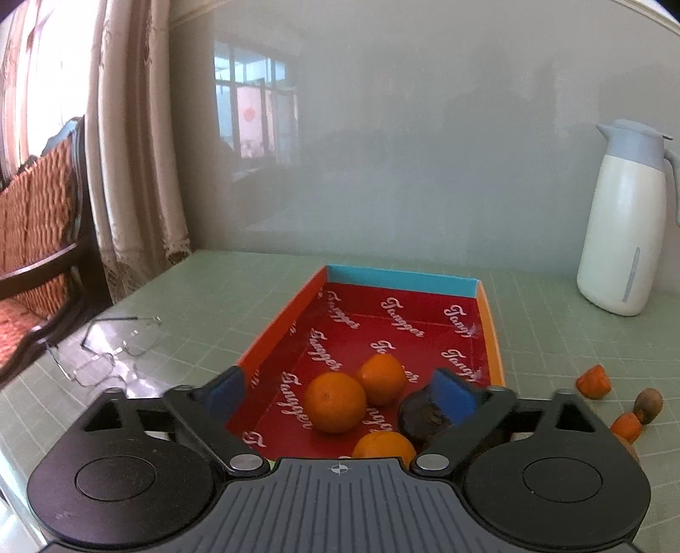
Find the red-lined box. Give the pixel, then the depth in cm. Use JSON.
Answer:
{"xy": [285, 332], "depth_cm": 26.5}

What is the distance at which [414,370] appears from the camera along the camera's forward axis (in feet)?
0.900

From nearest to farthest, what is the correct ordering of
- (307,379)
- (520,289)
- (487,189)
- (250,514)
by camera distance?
(250,514) → (307,379) → (520,289) → (487,189)

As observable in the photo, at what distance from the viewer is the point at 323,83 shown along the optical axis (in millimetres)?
443

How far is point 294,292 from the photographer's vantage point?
0.422 m

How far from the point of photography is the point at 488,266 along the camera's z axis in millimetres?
489

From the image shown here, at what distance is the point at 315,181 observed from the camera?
1.716 ft

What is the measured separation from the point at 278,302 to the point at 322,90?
354mm

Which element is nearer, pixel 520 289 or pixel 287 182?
pixel 520 289

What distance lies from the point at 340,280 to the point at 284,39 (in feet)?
1.474

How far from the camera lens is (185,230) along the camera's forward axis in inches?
23.94

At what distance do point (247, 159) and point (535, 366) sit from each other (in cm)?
56.1

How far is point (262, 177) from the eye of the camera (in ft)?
1.795

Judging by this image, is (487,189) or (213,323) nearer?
(213,323)

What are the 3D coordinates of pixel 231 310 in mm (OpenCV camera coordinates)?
(-136, 20, 382)

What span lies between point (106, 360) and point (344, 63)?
541 mm

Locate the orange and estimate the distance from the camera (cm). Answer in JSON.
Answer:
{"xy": [336, 402], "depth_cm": 19.9}

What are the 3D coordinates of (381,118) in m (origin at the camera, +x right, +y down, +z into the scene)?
(0.065, -0.276, 0.445)

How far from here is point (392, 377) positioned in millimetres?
223
